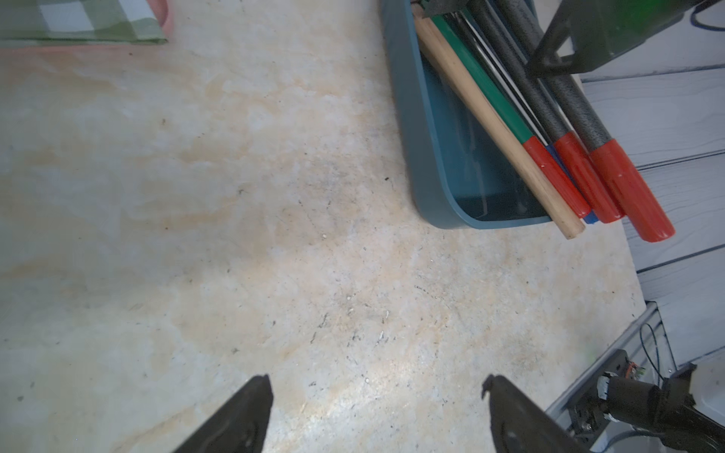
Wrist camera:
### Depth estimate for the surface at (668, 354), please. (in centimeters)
It's roughly 55.8 cm from the lens.

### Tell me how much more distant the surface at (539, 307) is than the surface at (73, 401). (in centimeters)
Around 22.7 cm deeper.

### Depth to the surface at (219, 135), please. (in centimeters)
It's roughly 22.3 cm from the lens.

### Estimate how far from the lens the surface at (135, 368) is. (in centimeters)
The depth is 17.7 cm.

